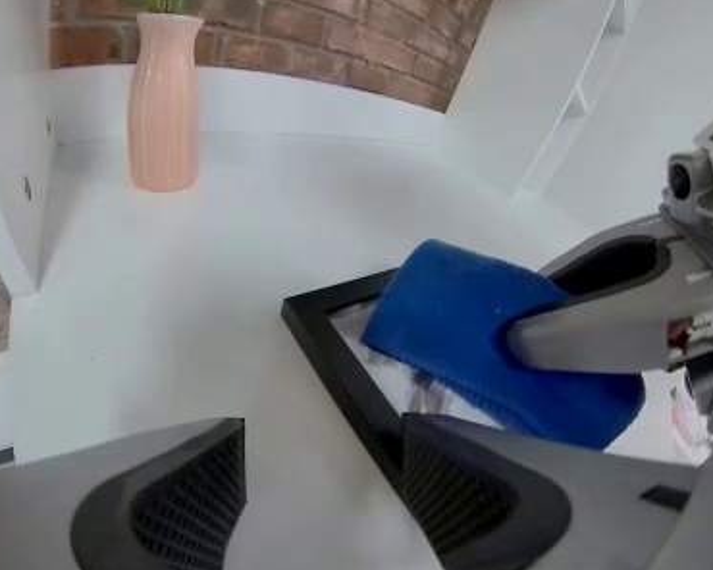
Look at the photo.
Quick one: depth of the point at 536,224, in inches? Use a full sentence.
In camera coordinates, the point at 536,224 has a depth of 18.1 inches.
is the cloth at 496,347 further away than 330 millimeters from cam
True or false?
False
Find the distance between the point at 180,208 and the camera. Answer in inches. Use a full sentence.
The camera is separated from the point at 180,208 by 7.3 inches.
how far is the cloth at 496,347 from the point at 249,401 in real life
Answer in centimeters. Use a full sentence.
A straight line from the point at 249,401 to the cloth at 496,347 would be 11.7 centimeters long.
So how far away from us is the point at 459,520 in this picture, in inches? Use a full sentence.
From where the picture was taken, the point at 459,520 is about 2.4 inches away.
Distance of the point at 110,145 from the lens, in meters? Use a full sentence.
Looking through the camera, the point at 110,145 is about 0.216 meters away.
